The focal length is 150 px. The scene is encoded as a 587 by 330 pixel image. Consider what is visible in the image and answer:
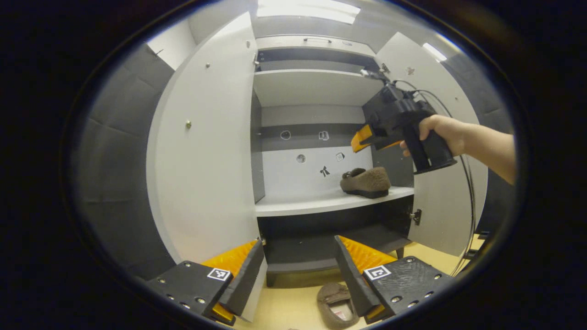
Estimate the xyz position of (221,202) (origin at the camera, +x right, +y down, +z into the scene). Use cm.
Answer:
(-9.8, 5.5, 17.4)

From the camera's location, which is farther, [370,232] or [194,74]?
[370,232]

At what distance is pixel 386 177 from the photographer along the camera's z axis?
1.040 feet

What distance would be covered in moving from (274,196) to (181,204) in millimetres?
534

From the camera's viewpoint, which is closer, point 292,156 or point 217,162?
point 217,162

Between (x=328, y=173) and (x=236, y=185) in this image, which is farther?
(x=328, y=173)

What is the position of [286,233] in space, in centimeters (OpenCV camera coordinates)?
(-3.1, 29.7, 52.5)

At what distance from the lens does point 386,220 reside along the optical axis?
1.581 ft

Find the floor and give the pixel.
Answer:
(293, 311)

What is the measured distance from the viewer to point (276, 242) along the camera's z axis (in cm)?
45.2

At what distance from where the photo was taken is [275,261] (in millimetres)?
330

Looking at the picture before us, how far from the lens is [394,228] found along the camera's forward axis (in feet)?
1.371

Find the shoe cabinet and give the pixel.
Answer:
[316,204]

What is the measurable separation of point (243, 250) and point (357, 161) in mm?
631

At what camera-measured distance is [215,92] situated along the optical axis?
15.9 cm

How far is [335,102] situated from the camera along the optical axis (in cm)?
60.6

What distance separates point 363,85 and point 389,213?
0.582 meters

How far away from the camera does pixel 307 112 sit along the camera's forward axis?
62.8cm

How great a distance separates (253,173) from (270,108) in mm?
370
